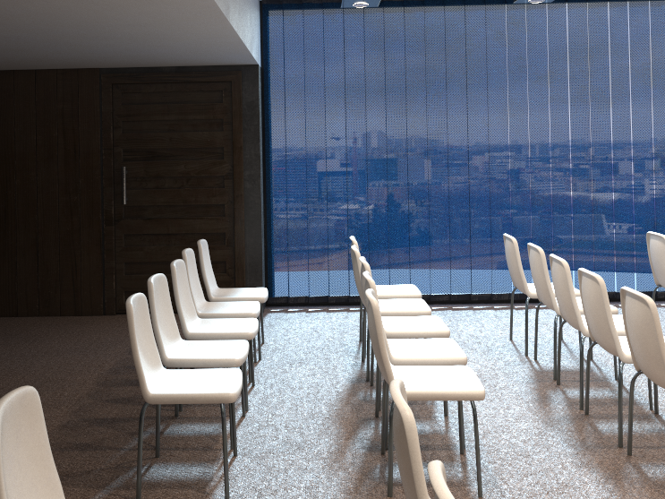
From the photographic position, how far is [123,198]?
7638 millimetres

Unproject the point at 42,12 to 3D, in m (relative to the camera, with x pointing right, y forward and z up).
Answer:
(-1.73, 4.45, 1.40)

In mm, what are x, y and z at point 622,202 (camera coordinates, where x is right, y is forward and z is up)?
(2907, 8039, 480)

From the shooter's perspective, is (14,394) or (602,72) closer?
(14,394)

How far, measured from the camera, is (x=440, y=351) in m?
4.59

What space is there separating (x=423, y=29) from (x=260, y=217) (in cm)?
252

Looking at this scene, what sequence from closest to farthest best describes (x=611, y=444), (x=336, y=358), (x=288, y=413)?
1. (x=611, y=444)
2. (x=288, y=413)
3. (x=336, y=358)

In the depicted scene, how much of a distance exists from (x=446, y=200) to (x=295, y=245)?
5.22 ft

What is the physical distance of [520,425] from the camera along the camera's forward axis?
15.6ft

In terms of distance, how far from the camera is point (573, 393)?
5.33 m

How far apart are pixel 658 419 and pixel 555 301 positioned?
1.04 meters

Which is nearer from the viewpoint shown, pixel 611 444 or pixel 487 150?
pixel 611 444

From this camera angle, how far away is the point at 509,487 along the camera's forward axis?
3.93m

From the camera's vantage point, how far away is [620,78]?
7886 millimetres

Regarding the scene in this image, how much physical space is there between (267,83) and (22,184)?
2636 millimetres

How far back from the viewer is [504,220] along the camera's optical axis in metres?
8.05

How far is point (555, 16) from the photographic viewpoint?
25.5ft

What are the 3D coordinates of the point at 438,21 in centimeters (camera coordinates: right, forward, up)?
(108, 778, 230)

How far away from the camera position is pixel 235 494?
385 cm

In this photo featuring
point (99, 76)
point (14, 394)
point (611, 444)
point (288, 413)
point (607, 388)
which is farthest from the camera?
point (99, 76)

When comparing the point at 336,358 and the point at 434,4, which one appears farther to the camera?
the point at 434,4

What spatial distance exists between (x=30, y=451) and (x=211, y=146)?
5.44m

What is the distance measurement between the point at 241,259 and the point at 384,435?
378 cm
